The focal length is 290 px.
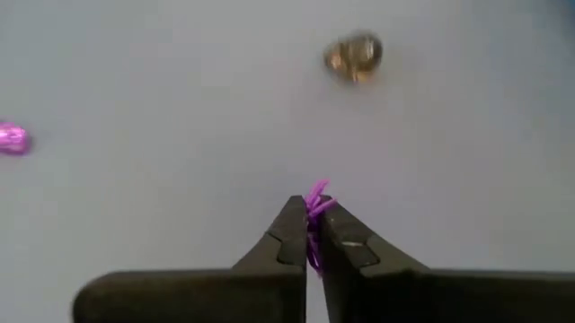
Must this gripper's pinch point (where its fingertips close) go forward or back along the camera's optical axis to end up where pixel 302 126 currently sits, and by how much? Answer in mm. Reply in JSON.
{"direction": "forward", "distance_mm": 32}

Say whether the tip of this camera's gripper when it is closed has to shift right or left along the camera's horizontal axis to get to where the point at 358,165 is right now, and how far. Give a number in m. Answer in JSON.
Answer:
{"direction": "right", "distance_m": 0.025}

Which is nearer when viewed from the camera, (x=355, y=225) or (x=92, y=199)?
(x=355, y=225)

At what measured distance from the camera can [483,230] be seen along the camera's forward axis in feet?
0.47

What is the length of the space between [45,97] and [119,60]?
40 millimetres

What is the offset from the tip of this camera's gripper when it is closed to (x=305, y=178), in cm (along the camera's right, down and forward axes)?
(-0.1, -1.0, 3.3)

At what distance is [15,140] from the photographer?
0.456 ft

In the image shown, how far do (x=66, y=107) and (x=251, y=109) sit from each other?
0.09 m

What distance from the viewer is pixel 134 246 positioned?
0.14 m

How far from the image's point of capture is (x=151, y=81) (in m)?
0.14

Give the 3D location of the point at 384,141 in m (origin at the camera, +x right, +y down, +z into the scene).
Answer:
(0.048, -0.009, 0.141)

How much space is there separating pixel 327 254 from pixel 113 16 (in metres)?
0.14

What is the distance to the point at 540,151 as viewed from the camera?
0.467 feet

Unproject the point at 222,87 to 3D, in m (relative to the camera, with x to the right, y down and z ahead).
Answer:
(-0.030, -0.035, 0.140)

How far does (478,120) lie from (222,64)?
0.13 m

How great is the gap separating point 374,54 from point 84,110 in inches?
5.44

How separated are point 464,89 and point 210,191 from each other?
0.437 feet

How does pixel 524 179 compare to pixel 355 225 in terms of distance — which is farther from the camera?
pixel 524 179

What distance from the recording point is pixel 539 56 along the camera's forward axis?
0.14 meters

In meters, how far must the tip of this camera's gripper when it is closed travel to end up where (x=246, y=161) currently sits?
0.05

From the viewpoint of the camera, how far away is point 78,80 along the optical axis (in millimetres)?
139

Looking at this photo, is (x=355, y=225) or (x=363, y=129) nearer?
(x=355, y=225)

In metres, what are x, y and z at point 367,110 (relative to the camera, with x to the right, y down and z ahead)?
(0.040, -0.024, 0.141)

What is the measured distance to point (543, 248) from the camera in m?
0.14

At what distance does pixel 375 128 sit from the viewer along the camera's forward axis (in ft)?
0.46
